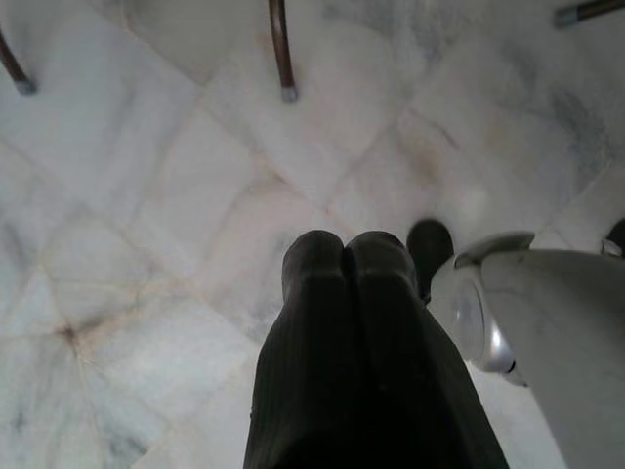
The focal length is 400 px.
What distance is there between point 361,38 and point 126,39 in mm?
387

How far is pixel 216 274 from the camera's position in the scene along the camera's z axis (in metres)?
0.66

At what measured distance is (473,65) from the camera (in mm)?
599

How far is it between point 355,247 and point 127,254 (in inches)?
26.54

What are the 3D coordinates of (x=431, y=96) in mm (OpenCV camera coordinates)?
(176, -209, 607)

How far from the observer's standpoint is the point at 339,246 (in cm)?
9.2

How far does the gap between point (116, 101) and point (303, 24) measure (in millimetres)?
332

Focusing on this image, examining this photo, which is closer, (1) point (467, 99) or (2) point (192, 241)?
(1) point (467, 99)

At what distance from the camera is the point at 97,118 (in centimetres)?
66.8

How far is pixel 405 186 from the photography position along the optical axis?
620 millimetres

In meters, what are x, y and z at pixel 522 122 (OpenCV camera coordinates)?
(0.311, -0.166, 0.596)

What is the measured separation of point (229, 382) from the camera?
26.49 inches

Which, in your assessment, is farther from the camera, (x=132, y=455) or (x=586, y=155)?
(x=132, y=455)

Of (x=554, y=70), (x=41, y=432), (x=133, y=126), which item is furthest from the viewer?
(x=41, y=432)

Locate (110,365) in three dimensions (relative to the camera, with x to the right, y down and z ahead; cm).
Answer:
(-36.0, 23.3, 69.8)

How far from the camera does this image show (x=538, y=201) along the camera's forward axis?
60.3cm

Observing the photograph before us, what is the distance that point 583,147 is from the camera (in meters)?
0.59

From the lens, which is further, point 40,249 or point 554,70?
point 40,249

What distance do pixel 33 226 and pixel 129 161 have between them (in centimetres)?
21.5

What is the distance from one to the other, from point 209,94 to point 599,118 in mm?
594

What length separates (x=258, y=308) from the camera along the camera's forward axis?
657mm

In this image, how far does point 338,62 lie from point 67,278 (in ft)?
1.93

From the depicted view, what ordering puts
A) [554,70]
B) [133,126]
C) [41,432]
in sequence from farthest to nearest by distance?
[41,432], [133,126], [554,70]
